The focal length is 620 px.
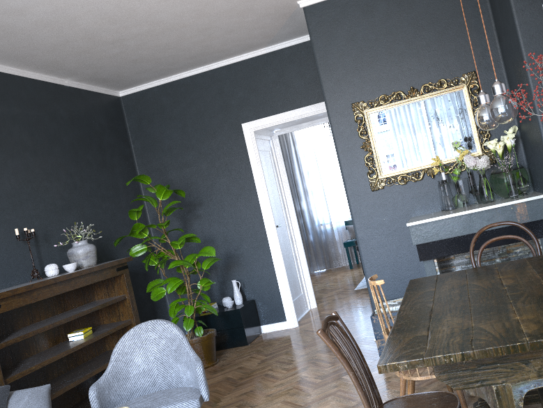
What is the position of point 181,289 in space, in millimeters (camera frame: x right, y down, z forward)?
(-861, 822, 5981)

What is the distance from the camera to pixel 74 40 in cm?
507

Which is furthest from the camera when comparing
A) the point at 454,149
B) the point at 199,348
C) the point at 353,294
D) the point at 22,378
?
the point at 353,294

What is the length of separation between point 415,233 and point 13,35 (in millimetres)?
3348

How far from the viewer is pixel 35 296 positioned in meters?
4.48

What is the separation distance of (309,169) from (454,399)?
894 cm

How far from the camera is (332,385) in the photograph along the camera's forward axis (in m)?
4.35

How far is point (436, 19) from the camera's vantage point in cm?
503

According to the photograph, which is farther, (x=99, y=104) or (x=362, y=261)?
(x=99, y=104)

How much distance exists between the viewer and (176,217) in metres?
7.05

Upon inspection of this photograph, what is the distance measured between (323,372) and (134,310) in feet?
6.28

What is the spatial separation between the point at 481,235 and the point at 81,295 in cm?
348

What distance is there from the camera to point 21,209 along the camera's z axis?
5176mm

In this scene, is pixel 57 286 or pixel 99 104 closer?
pixel 57 286

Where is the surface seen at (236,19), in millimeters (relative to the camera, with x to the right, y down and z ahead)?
(-306, -1624, 5454)

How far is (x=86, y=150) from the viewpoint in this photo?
6.27m

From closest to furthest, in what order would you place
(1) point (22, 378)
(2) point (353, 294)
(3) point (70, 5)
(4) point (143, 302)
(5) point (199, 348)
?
(3) point (70, 5), (1) point (22, 378), (5) point (199, 348), (4) point (143, 302), (2) point (353, 294)

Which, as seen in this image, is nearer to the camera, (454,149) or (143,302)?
(454,149)

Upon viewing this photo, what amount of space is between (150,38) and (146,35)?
10cm

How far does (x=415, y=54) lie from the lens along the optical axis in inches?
201

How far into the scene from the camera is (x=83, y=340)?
16.5ft

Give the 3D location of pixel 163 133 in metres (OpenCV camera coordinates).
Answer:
(-1.22, -0.80, 7.03)

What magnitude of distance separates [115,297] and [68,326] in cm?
47
